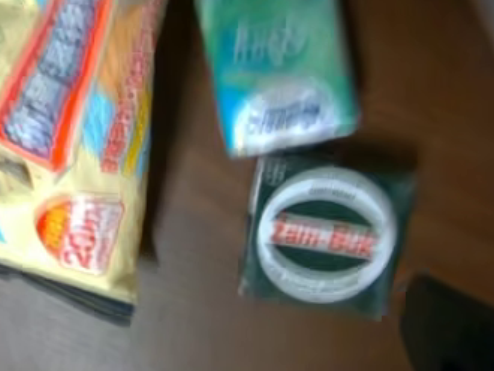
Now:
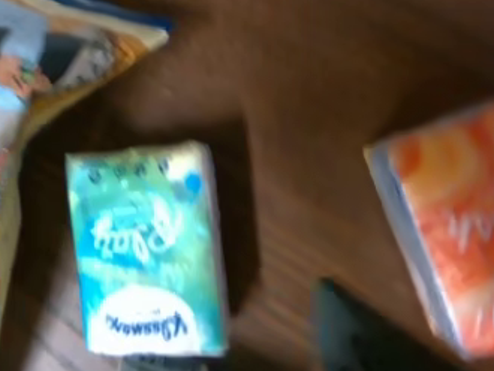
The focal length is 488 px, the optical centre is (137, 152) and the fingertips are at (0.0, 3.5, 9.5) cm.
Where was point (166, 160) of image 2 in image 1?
out of view
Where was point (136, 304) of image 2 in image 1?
[275, 103]
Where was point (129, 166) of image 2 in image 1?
out of view
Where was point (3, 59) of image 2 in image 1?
out of view
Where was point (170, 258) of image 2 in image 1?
[302, 58]
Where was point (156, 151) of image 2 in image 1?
out of view
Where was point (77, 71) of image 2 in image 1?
out of view
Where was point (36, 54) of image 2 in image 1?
out of view
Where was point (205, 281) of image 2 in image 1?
[335, 72]
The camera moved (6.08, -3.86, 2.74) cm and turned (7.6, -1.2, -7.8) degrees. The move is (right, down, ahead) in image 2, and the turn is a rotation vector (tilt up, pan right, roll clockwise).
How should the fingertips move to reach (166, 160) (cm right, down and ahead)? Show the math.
In image 1: out of view, so can't triangulate
Estimated depth ≈ 16.6 cm
Right of the camera = (x - centre x) × depth / focal length = (166 - 137) × 16.6 / 488 = 1.0 cm
Down from the camera = (y - centre y) × depth / focal length = (160 - 152) × 16.6 / 488 = 0.3 cm
From the fingertips = (right, down, depth) - fingertips = (1.0, 0.3, 16.6) - (0.0, 3.5, 9.5) = (1.0, -3.2, 7.1) cm
Is that point where the fingertips would close? no
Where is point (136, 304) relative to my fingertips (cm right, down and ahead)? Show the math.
In image 1: (275, 103)
Lens distortion: small
With the camera's turn undone = (275, 103) rotated by (-7.6, 1.2, 7.8) degrees = (287, 188)
Disparity in x = 287 - 136 = 151 px
Pixels from centre = 287 - 137 = 150 px
Depth = (focal length × move right - pixels from centre × move ahead) / disparity = (488 × 6.08 - 150 × 2.74) / 151 = (2967.04 - 411) / 151 = 2556.04 / 151 = 16.9 cm
Right of the camera = (x - centre x) × depth / focal length = (136 - 137) × 16.9 / 488 = 0.0 cm
Down from the camera = (y - centre y) × depth / focal length = (304 - 152) × 16.9 / 488 = 5.3 cm
From the fingertips = (right, down, depth) - fingertips = (0.0, 5.3, 16.9) - (0.0, 3.5, 9.5) = (0.0, 1.8, 7.4) cm
Is that point where the fingertips would close? no
